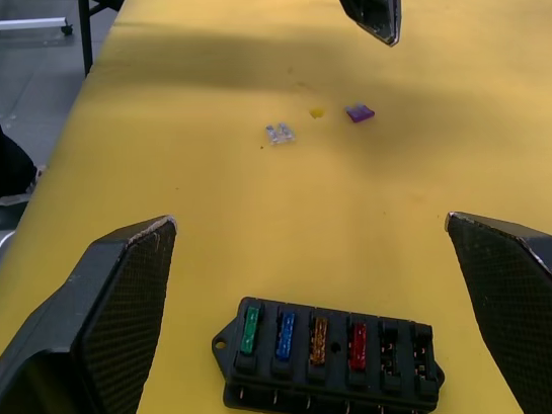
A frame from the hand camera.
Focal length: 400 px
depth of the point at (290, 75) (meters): 0.326
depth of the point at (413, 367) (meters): 0.181
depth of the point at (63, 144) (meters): 0.275
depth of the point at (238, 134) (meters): 0.284
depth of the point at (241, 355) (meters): 0.174
